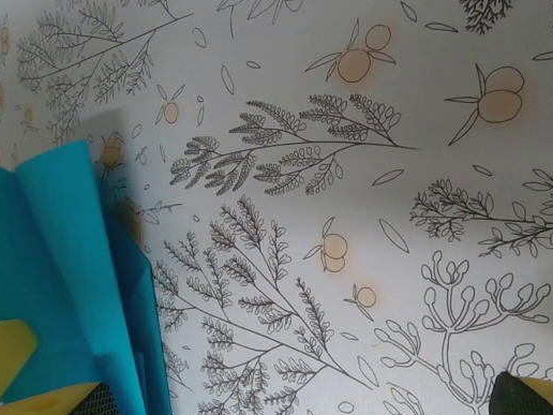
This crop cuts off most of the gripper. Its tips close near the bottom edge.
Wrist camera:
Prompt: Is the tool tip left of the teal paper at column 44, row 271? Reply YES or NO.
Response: NO

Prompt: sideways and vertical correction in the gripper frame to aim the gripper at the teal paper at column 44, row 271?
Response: Go 0.128 metres left and 0.030 metres down.

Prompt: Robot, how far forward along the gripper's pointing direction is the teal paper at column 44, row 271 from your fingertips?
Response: Around 0.111 metres to go.

